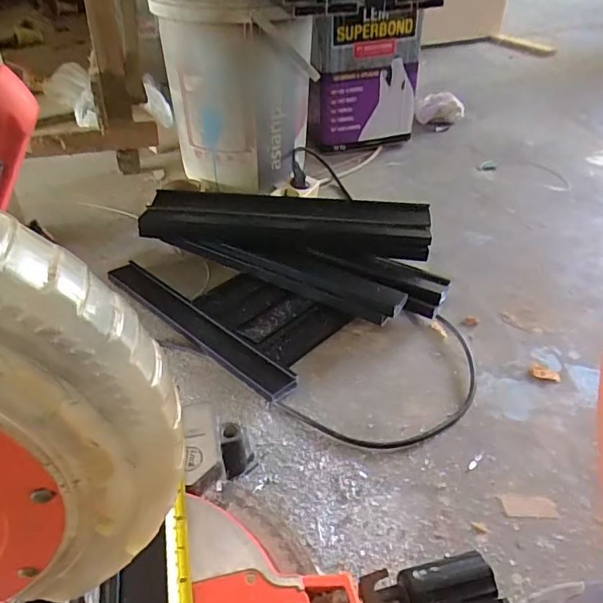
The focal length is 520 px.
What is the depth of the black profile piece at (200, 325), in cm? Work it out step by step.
Endpoints: (112, 269), (288, 392)
Physical size ≈ 31.3 cm
Size in pixels = √((288 - 112)² + (392 - 269)²) = 215 px
Depth = focal length × physical size / size in pixels = 520 × 31.3 / 215 = 75.7 cm
